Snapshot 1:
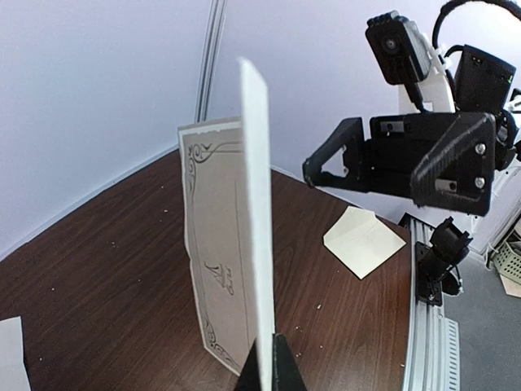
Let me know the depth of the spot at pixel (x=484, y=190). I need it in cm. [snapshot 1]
13.2 centimetres

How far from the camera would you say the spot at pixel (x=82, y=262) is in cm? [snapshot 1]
39.7 centimetres

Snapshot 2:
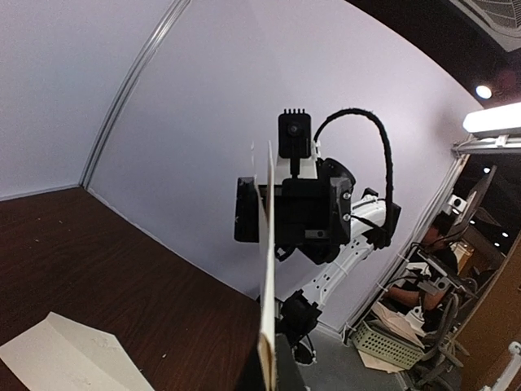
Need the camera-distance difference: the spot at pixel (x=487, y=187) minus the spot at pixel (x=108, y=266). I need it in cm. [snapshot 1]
-27.6 centimetres

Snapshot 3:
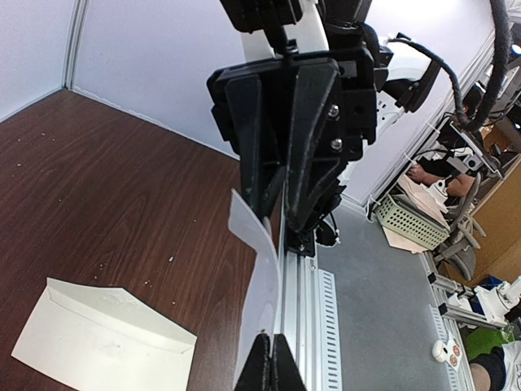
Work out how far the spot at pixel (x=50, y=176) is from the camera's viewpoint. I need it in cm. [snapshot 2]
61.5 centimetres

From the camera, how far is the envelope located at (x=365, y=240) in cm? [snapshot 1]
61.1 centimetres

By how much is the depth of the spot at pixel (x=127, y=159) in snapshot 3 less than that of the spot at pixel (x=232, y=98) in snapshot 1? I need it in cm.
26.4 centimetres

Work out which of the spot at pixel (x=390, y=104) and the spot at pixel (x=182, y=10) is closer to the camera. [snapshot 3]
The spot at pixel (x=390, y=104)

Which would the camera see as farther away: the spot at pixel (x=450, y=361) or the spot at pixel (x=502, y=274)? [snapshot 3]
The spot at pixel (x=502, y=274)

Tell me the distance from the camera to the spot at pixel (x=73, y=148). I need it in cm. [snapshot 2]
66.7 centimetres

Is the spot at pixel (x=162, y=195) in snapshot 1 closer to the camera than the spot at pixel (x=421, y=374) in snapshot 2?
Yes

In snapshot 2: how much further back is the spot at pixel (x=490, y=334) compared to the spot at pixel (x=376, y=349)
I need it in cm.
103.1 centimetres

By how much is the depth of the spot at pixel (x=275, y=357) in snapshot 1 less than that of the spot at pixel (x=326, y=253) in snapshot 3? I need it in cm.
51.5 centimetres

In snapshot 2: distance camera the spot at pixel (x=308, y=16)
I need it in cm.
70.5 centimetres

